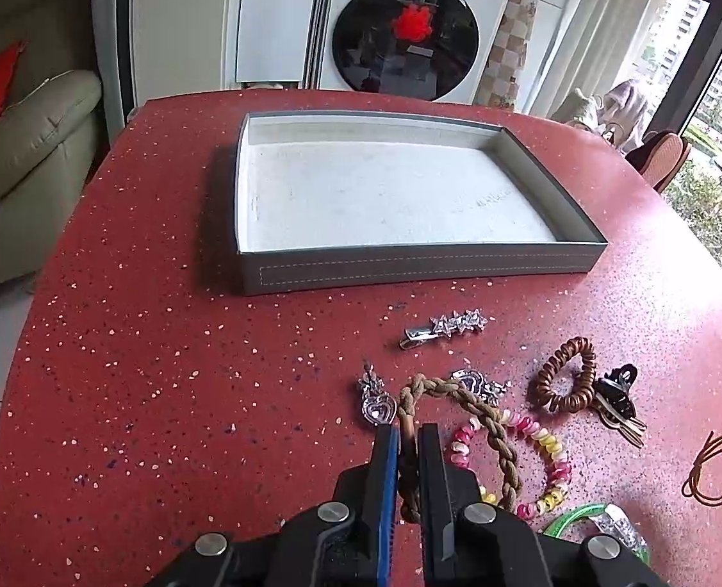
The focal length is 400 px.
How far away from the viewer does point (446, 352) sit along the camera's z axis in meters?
0.238

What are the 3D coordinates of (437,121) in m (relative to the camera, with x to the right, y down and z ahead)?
(0.080, -0.193, 0.405)

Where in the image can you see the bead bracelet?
(552, 453)

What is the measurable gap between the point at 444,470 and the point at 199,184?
1.067 ft

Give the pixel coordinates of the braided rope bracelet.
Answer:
(460, 395)

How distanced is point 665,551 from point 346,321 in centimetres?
25.9

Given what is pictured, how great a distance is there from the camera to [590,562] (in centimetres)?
5.3

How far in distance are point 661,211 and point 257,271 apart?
553 mm

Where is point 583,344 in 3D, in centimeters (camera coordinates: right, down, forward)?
(14.3, 3.1, 22.5)

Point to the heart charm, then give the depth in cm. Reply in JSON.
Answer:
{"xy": [373, 404], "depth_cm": 20.4}

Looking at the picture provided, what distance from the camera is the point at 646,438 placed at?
207 mm

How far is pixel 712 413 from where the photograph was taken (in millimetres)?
225

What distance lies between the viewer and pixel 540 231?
0.337 meters

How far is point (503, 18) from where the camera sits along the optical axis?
3.694ft

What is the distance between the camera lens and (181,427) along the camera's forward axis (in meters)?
0.187

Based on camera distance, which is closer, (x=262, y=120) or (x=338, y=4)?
(x=262, y=120)

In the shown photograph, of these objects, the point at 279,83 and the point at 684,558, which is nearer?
the point at 684,558

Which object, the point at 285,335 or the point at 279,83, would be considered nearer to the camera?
the point at 285,335

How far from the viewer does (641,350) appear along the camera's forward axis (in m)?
0.262

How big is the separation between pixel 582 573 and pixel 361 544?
0.153ft
